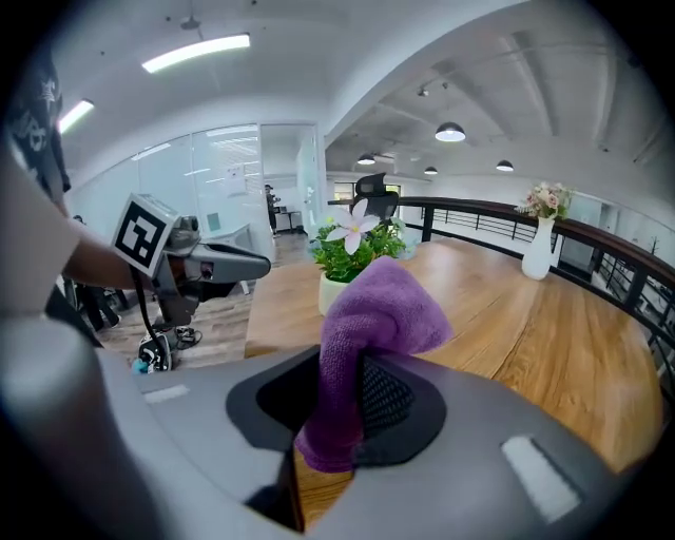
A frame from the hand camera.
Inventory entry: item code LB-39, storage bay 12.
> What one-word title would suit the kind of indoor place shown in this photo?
Office
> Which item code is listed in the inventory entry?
The item code listed is LB-39.
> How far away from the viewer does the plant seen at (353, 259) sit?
Maybe 0.24 metres.
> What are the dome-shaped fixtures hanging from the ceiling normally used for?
They are normally used to light up a room.
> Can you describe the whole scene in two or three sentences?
A gripper holds a purple cloth over a wooden table in a bright, white-walled indoor space. A potted plant and a white vase of flowers stand on the table, with a dark railing behind it. On the left, another gripper carrying a black-and-white square marker is visible near a person, with glass partitions beyond.
